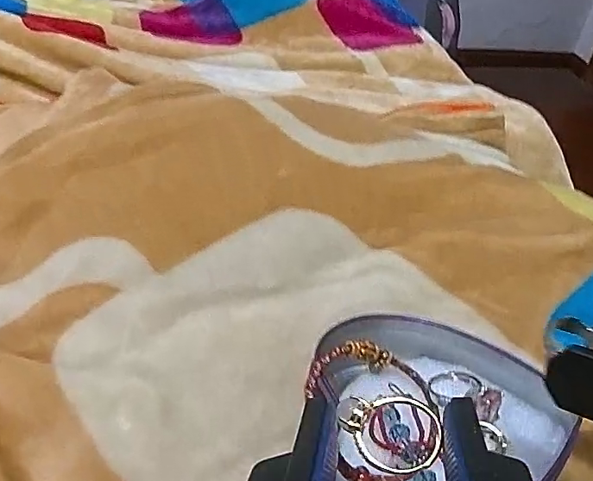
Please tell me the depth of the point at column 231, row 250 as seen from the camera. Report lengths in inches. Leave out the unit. 9.9
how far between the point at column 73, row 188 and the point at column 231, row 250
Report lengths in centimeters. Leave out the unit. 9.0
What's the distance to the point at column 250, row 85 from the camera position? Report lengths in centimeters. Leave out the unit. 52.3
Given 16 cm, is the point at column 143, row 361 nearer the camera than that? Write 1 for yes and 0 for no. 0
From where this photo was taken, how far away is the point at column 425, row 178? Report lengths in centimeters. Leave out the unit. 31.0
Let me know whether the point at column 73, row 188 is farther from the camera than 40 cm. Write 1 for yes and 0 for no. 0
